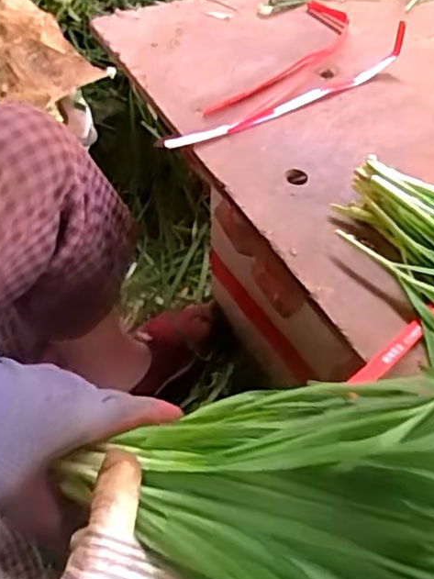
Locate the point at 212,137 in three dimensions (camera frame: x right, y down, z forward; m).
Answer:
(-0.004, -0.159, 0.647)

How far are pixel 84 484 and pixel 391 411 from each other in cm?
18.5

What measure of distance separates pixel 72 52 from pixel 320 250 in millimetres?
385

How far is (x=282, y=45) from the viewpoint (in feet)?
2.562

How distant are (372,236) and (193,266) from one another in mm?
502

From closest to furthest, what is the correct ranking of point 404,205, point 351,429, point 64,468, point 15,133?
point 351,429, point 64,468, point 15,133, point 404,205

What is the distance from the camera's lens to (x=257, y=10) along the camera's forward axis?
2.740ft

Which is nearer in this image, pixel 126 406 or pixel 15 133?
pixel 126 406

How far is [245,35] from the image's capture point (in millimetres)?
797

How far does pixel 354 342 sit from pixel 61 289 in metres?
0.289

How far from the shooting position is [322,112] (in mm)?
678

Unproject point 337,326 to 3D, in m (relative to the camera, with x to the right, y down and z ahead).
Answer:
(0.096, 0.026, 0.514)

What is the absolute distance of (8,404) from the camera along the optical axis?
40.8cm

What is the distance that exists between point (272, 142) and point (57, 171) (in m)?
0.238

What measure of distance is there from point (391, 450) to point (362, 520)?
0.038 metres

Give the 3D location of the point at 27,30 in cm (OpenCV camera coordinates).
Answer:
(-23.0, -31.6, 75.4)

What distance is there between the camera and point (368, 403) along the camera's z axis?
0.382 meters

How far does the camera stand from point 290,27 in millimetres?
812

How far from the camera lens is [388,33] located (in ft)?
2.581

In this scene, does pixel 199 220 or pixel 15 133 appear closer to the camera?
pixel 15 133

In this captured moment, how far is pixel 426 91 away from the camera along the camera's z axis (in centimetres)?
72.0

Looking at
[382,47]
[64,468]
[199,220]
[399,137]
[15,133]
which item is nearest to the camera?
[64,468]

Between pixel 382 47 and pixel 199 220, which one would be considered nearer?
pixel 382 47
